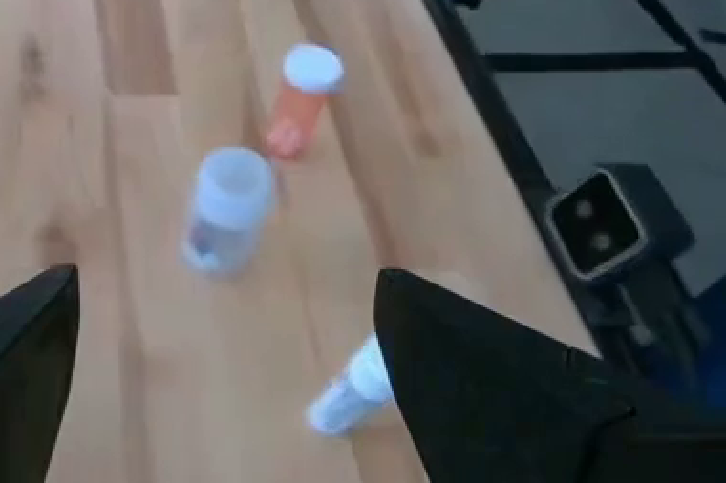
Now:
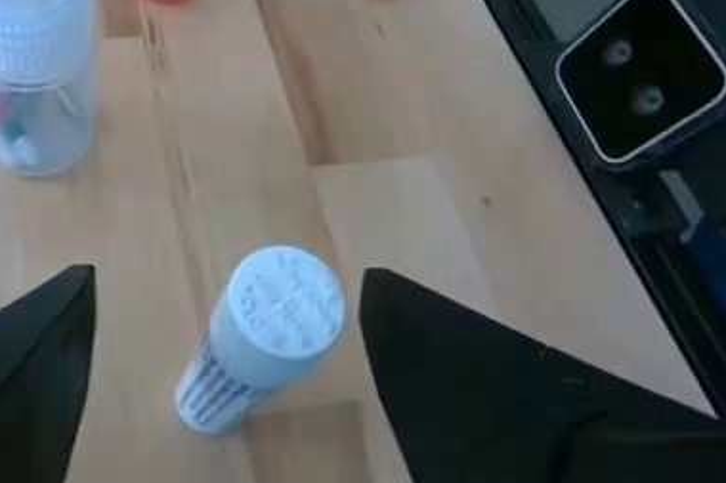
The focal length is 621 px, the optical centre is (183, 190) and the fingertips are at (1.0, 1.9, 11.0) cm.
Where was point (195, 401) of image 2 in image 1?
[327, 416]
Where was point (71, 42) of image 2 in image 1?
[260, 208]
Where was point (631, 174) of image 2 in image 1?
[597, 287]
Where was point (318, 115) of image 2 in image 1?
[388, 241]
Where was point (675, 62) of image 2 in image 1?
[616, 220]
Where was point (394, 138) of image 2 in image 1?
[438, 258]
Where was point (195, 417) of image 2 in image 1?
[323, 426]
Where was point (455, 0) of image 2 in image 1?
[481, 157]
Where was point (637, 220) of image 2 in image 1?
[600, 317]
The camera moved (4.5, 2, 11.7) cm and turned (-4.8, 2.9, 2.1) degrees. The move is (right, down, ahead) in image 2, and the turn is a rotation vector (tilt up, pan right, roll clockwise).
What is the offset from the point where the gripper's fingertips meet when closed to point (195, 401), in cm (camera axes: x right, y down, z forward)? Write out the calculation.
Match in image 1: (327, 416)
Lens distortion: small
Without the rotation = (327, 416) rotated by (4.8, -2.9, -2.1) degrees = (298, 352)
Parallax in x = 298 - 195 = 103 px
Pixels from centre = 298 - 183 = 115 px
Depth = (focal length * move right - pixels from centre * move ahead) / parallax = (621 * 4.5 - 115 * 11.7) / 103 = (2794.5 - 1345.5) / 103 = 1449 / 103 = 14.1 cm
Right of the camera = (x - centre x) * depth / focal length = (195 - 183) * 14.1 / 621 = 0.3 cm
Down from the camera = (y - centre y) * depth / focal length = (401 - 190) * 14.1 / 621 = 4.8 cm
From the fingertips = (right, down, depth) - fingertips = (0.3, 4.8, 14.1) - (1.0, 1.9, 11.0) = (-0.7, 2.9, 3.1) cm
Is that point where the fingertips would close? no
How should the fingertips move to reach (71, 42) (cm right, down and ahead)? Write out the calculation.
Match in image 1: (260, 208)
Lens distortion: small
Without the rotation = (260, 208) rotated by (4.8, -2.9, -2.1) degrees = (228, 154)
Parallax in x = 228 - 71 = 157 px
Pixels from centre = 228 - 183 = 45 px
Depth = (focal length * move right - pixels from centre * move ahead) / parallax = (621 * 4.5 - 45 * 11.7) / 157 = (2794.5 - 526.5) / 157 = 2268 / 157 = 14.4 cm
Right of the camera = (x - centre x) * depth / focal length = (71 - 183) * 14.4 / 621 = -2.6 cm
Down from the camera = (y - centre y) * depth / focal length = (42 - 190) * 14.4 / 621 = -3.4 cm
From the fingertips = (right, down, depth) - fingertips = (-2.6, -3.4, 14.4) - (1.0, 1.9, 11.0) = (-3.6, -5.3, 3.4) cm
Is that point where the fingertips would close? no
